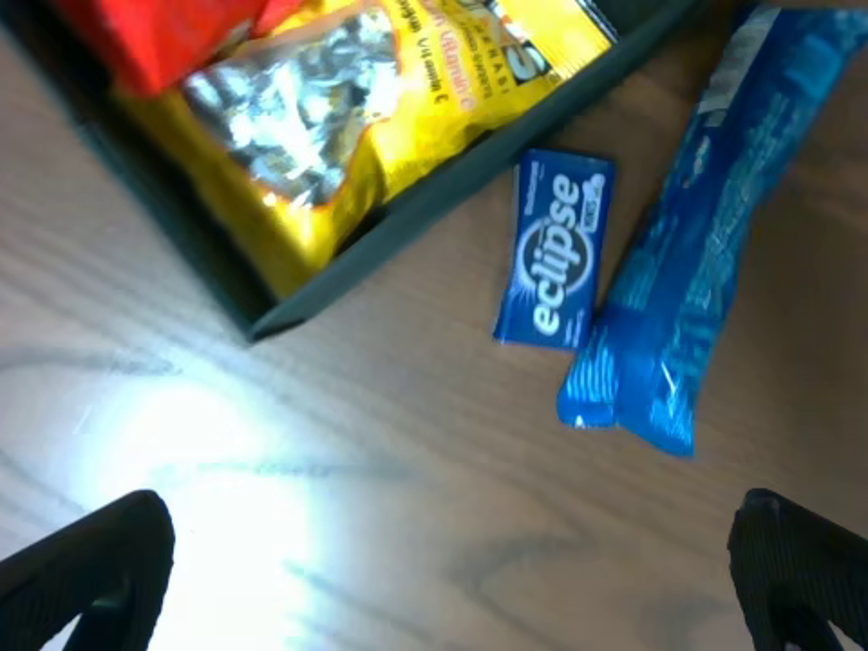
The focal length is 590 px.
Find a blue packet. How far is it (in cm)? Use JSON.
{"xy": [563, 181], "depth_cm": 23.0}
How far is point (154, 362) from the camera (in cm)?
25.0
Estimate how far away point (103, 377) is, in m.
0.249
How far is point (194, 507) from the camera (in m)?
0.255
